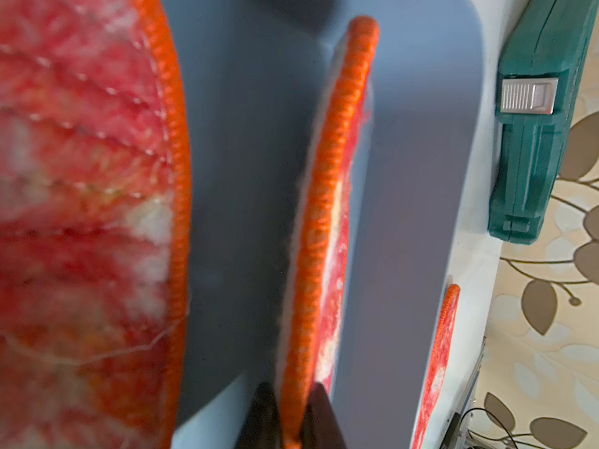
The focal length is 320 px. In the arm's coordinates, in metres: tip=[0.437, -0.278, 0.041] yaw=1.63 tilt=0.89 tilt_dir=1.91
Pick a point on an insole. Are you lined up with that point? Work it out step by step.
Insole: pixel (323, 184)
Going straight down, the gripper lands at: (245, 366)
Offset right in the picture ≈ 0.003 m
Offset up in the picture ≈ 0.062 m
Picture right, in the arm's axes = (cos(yaw), sin(yaw)) = (cos(1.63), sin(1.63)) = (-0.059, 0.998)
Picture up, in the arm's axes = (-sin(yaw), cos(yaw)) = (-0.998, -0.059)
Move = offset right * picture right + offset up * picture up = 0.003 * (-0.059, 0.998) + 0.062 * (-0.998, -0.059) = (-0.062, -0.001) m
Goal = tip + move = (0.437, -0.278) + (-0.062, -0.001) = (0.375, -0.279) m
Length of the move = sqrt((-0.062)^2 + (-0.001)^2) = 0.062 m
Lined up (within 0.02 m)? 0.062 >= 0.02, so no
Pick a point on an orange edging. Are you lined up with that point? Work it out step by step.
Orange edging: pixel (310, 280)
Going straight down, the gripper lands at: (245, 366)
Offset right in the picture ≈ -0.003 m
Offset up in the picture ≈ 0.040 m
Picture right, in the arm's axes = (cos(yaw), sin(yaw)) = (cos(1.63), sin(1.63)) = (-0.059, 0.998)
Picture up, in the arm's axes = (-sin(yaw), cos(yaw)) = (-0.998, -0.059)
Move = offset right * picture right + offset up * picture up = -0.003 * (-0.059, 0.998) + 0.040 * (-0.998, -0.059) = (-0.040, -0.005) m
Goal = tip + move = (0.437, -0.278) + (-0.040, -0.005) = (0.397, -0.283) m
Length of the move = sqrt((-0.040)^2 + (-0.005)^2) = 0.040 m
Lined up (within 0.02 m)? 0.040 >= 0.02, so no
